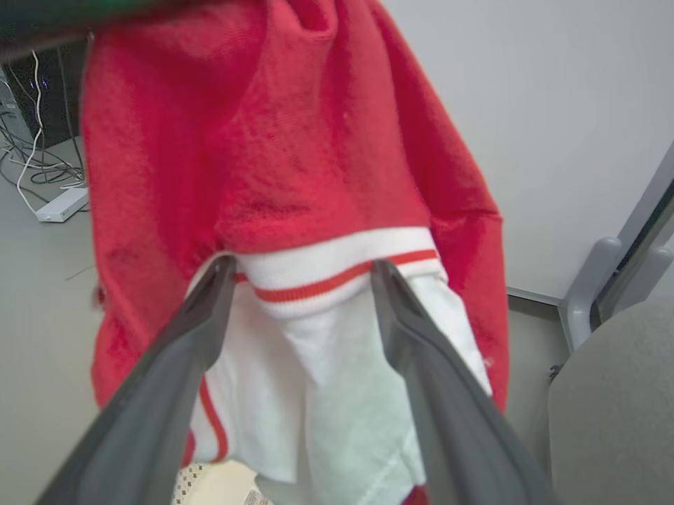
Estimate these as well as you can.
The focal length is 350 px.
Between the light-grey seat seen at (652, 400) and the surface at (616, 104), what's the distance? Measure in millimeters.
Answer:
The Euclidean distance from the light-grey seat seen at (652, 400) to the surface at (616, 104) measures 425 mm.
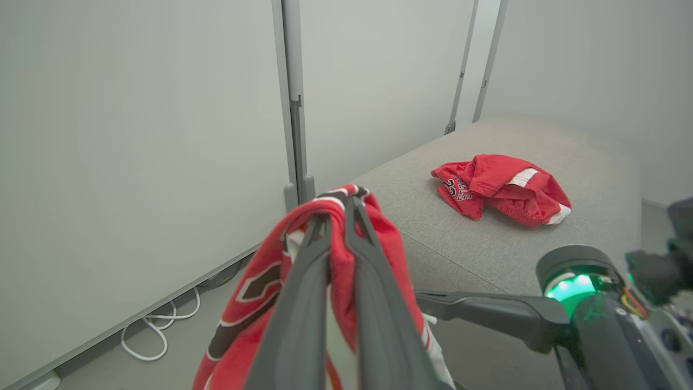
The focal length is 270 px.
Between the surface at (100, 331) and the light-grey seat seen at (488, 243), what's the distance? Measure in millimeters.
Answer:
The Euclidean distance from the surface at (100, 331) to the light-grey seat seen at (488, 243) measures 838 mm.
